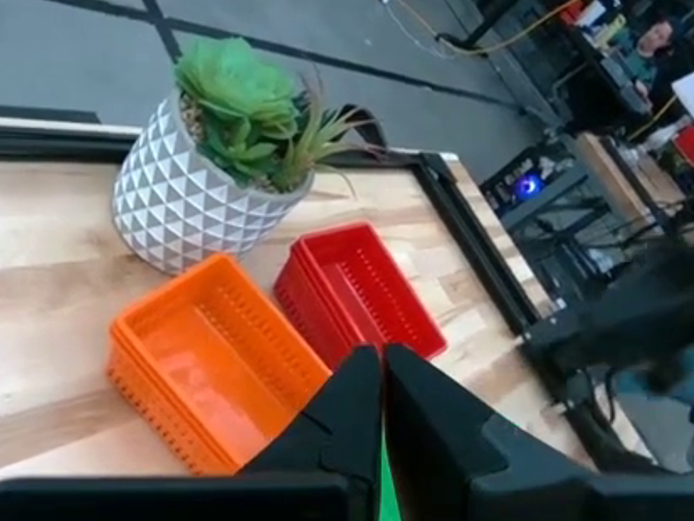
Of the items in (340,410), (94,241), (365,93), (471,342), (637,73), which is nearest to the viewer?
(340,410)

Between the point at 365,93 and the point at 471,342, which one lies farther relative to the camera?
the point at 365,93

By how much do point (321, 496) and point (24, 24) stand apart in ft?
6.875

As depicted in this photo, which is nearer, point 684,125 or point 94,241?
point 94,241

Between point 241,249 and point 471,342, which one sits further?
point 471,342

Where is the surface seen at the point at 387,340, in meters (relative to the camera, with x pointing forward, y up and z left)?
(0.577, -0.085, -0.042)

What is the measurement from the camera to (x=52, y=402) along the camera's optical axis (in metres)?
0.343

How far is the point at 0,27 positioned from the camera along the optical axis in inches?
63.87

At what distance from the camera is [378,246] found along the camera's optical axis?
574 mm

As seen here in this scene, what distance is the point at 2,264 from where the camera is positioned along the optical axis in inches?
14.55

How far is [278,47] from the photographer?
2.702 metres

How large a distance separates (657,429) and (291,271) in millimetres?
2357

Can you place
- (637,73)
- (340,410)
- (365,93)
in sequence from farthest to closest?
(637,73) → (365,93) → (340,410)

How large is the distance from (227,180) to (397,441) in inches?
12.58

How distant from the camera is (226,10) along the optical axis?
256.3cm

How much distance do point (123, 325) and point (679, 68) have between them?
179.60 inches

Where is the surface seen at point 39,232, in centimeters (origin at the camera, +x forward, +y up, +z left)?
(40.1, 2.1, 23.2)

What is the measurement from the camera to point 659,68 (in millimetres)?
3951

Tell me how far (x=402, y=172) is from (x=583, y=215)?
7.760ft

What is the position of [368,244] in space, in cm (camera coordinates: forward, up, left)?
(57.9, 1.7, -2.2)

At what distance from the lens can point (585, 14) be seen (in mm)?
3910

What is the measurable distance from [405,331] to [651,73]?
13.582 feet

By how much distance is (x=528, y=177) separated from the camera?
2.532 meters
